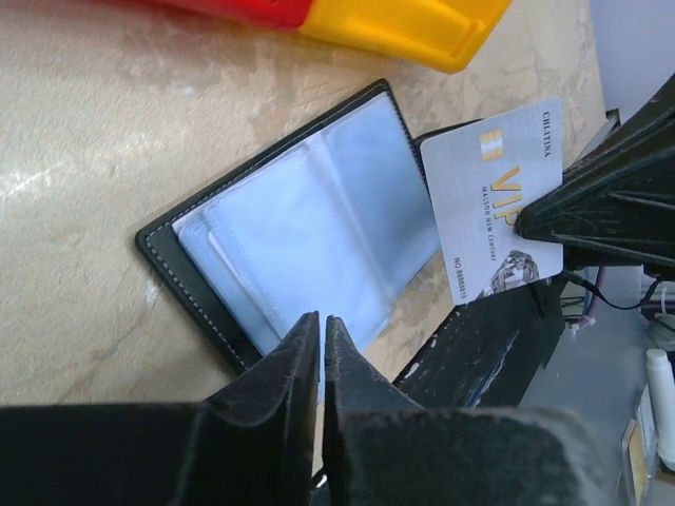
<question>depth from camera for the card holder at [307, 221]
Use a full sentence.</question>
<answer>As far as I can tell, the card holder at [307, 221] is 0.180 metres from the camera.</answer>
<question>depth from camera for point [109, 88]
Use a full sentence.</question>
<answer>The estimated depth of point [109, 88] from the camera is 0.134 metres.</answer>
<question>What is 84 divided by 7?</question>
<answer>84 divided by 7 is 12.</answer>
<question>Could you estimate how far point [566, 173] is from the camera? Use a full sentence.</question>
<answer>The estimated depth of point [566, 173] from the camera is 0.169 metres.</answer>
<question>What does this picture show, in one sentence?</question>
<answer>It shows a black gripper holding a VIP card beside an open black card holder on a beige tabletop.</answer>
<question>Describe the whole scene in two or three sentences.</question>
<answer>A black robotic gripper holds a pale VIP card over the edge of a beige, marbled tabletop. On the table lies an open black card holder with light stitching and pale plastic sleeves, with red and yellow plastic objects at the top of the view. Beyond the table edge, the background includes a white bottle-like object and some cables.</answer>
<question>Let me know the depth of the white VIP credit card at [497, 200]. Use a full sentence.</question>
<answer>As far as I can tell, the white VIP credit card at [497, 200] is 0.167 metres from the camera.</answer>
